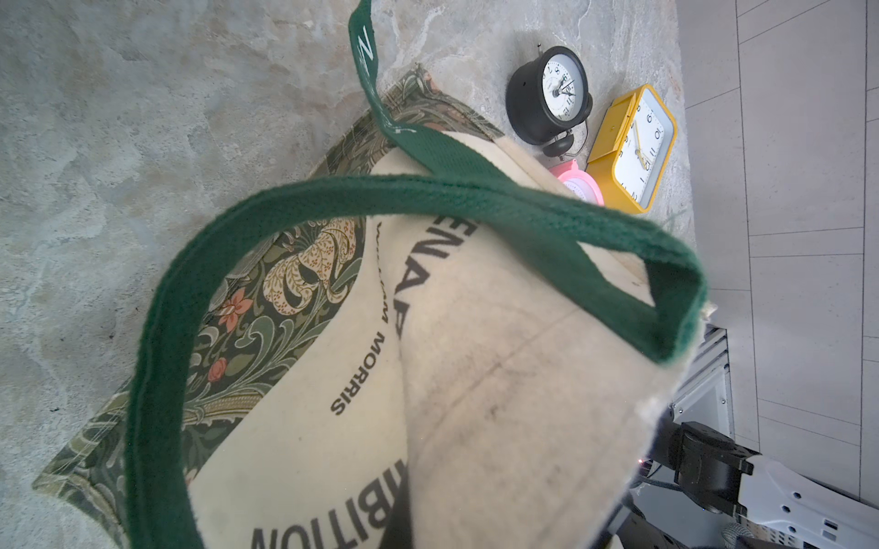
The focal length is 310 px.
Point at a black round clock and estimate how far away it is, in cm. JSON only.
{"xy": [547, 88], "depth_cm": 35.9}
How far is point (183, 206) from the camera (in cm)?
24.3
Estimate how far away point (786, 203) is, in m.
0.535
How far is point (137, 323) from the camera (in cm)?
23.5
